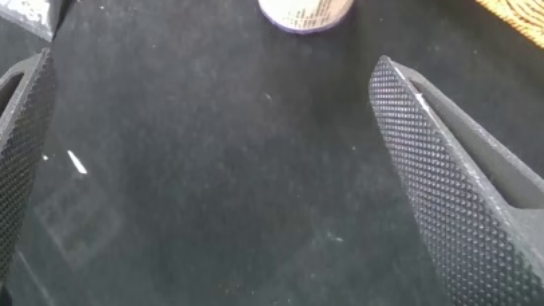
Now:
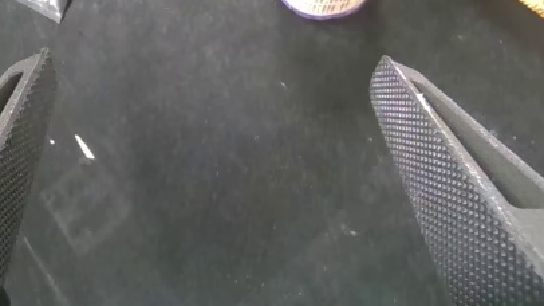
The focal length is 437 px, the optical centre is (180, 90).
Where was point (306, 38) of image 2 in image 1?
[289, 51]
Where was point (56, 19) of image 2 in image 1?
[48, 38]
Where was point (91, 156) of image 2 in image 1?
[84, 171]
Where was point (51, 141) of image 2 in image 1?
[44, 157]
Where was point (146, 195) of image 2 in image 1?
[138, 208]
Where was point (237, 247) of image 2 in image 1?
[227, 257]
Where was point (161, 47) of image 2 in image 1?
[150, 63]
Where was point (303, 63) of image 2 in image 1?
[287, 76]
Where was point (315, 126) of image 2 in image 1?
[300, 137]
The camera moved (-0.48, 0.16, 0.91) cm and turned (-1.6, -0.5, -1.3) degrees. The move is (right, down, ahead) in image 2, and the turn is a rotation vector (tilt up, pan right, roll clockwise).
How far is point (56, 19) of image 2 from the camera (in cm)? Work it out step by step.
In image 1: (48, 38)
Lens distortion: small
Corrected for the turn = (48, 38) rotated by (1.6, 0.5, 1.3) degrees = (53, 23)
Shift in y = 23 - 19 = 4 px, too small to triangulate
Depth ≈ 31.7 cm
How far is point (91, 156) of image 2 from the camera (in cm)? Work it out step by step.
In image 1: (84, 171)
Lens distortion: small
Corrected for the turn = (84, 171) rotated by (1.6, 0.5, 1.3) degrees = (87, 156)
Shift in x = 87 - 91 = -4 px, too small to triangulate
Depth ≈ 28.5 cm
